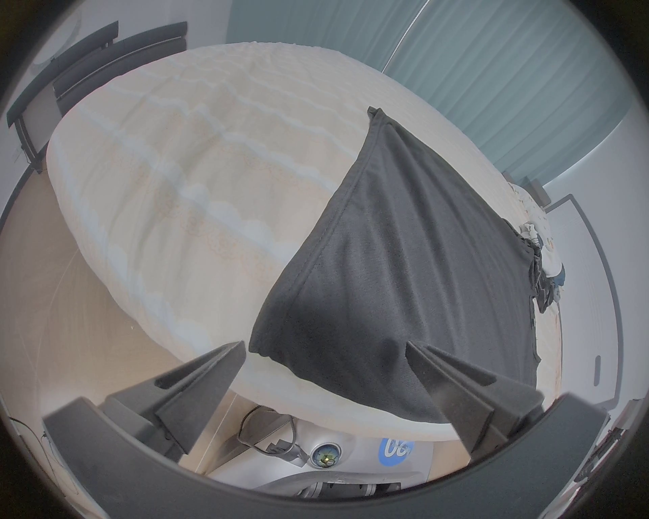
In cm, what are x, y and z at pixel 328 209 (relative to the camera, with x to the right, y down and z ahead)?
(0.3, -4.0, 13.7)

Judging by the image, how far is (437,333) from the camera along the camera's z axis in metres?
0.127

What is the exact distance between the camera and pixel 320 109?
0.696 feet

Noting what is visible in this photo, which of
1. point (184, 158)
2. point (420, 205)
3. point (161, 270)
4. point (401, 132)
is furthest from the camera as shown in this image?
point (401, 132)

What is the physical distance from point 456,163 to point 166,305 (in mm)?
587

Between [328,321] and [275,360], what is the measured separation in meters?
0.038

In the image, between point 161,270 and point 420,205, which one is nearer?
point 161,270

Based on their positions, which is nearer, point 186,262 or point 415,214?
point 186,262

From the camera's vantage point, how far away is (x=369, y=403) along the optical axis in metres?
0.094

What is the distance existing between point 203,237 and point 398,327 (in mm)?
146

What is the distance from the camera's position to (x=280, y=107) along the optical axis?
0.184 m

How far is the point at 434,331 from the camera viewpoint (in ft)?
0.416

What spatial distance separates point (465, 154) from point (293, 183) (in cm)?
71.9

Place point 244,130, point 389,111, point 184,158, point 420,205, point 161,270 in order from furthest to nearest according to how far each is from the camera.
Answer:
point 389,111, point 420,205, point 244,130, point 184,158, point 161,270

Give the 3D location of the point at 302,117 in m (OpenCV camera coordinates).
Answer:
(-0.028, -0.184, 0.189)

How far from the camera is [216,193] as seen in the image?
0.374 feet

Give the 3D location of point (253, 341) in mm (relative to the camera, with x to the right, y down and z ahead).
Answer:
(-39, 46, 88)

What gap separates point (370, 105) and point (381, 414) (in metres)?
0.490

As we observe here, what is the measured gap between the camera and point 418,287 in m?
0.136

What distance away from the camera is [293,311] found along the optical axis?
100 mm

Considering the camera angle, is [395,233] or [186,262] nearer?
[186,262]

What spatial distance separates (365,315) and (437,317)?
3.02 inches

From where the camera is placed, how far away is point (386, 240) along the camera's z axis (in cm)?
14.0
